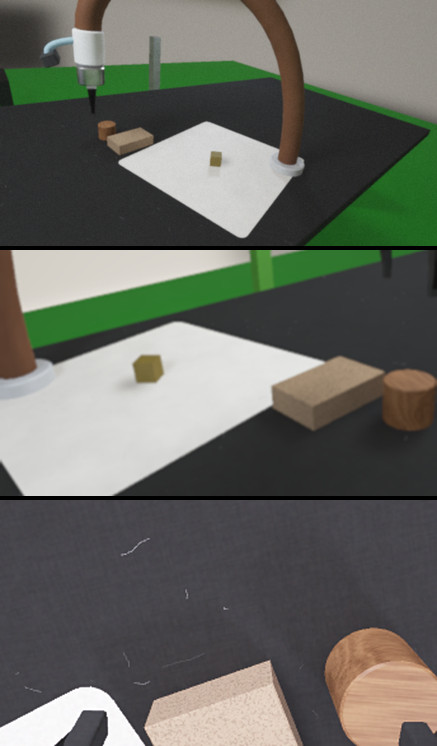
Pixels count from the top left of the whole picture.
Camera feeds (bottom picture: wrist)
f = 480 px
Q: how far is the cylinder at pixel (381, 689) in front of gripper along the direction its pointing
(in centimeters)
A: 6.7 centimeters from the fingertips.
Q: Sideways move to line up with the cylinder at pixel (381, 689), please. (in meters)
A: Looks like 0.054 meters right.
